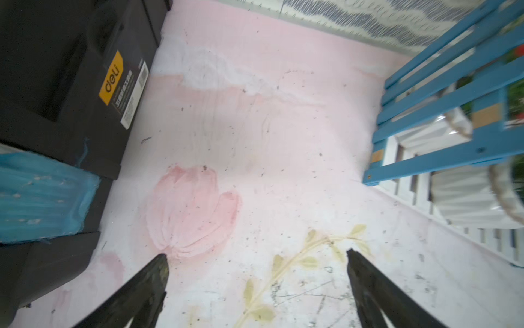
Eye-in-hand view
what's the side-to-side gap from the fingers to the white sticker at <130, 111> It's 15.2 centimeters left.
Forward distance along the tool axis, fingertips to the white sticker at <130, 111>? It's 15.6 centimeters.
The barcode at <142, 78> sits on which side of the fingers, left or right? Should be left.
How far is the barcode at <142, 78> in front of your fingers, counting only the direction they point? Approx. 19.2 centimeters.
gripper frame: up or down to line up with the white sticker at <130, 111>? Go up.
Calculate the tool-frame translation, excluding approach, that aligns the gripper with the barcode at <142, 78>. It's 14.8 centimeters left and 6.9 centimeters up.
